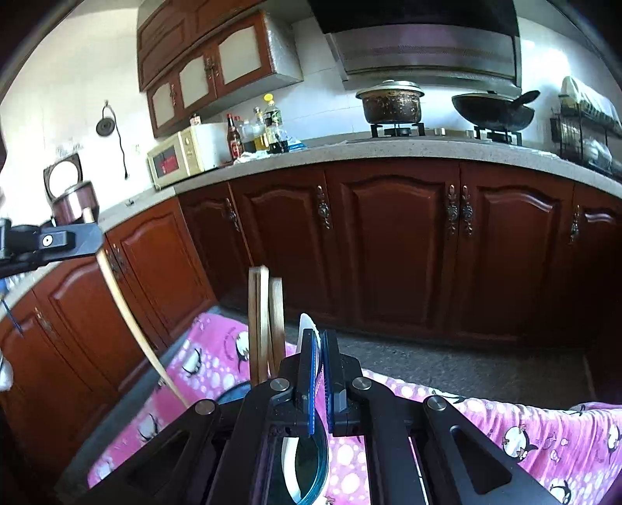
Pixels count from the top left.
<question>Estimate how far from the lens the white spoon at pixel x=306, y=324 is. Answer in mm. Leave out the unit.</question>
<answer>122</answer>
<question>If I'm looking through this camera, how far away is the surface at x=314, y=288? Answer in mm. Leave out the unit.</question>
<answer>974</answer>
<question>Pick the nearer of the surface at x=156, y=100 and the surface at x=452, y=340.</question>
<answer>surface at x=452, y=340</answer>
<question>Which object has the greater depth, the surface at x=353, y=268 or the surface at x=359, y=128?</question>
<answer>surface at x=359, y=128</answer>
